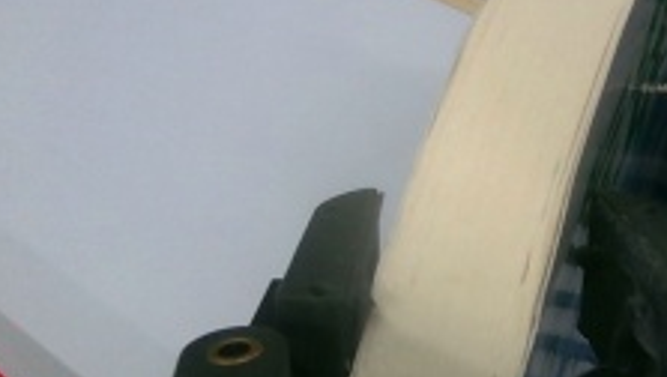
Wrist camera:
- Quick one: the spot at (x=160, y=4) nearer the lens than the spot at (x=330, y=216)? True or false?
- False.
- Okay, the spot at (x=656, y=339) versus the spot at (x=309, y=142): which one's closer to the camera? Answer in a sentence.
- Comparing the spot at (x=656, y=339) and the spot at (x=309, y=142), the smaller distance from the camera belongs to the spot at (x=656, y=339).
- Give the 3D distance separating the spot at (x=656, y=339) and the spot at (x=309, y=142). Report lengths in cm. Answer in a sentence.
- The direct distance between the spot at (x=656, y=339) and the spot at (x=309, y=142) works out to 32.4 cm.
- What depth would a depth sensor at the camera report for the spot at (x=189, y=46), in cm? Answer in a sentence.
- The camera is separated from the spot at (x=189, y=46) by 43.7 cm.
- Which one's nearer, the spot at (x=486, y=285) or the spot at (x=37, y=273)? Answer in a sentence.
- From the camera's viewpoint, the closer of the spot at (x=486, y=285) and the spot at (x=37, y=273) is the spot at (x=486, y=285).
- Calculate the distance from the spot at (x=160, y=4) to the spot at (x=330, y=216). Report lengths in cm. Answer in a sentence.
- The Euclidean distance from the spot at (x=160, y=4) to the spot at (x=330, y=216) measures 39.8 cm.
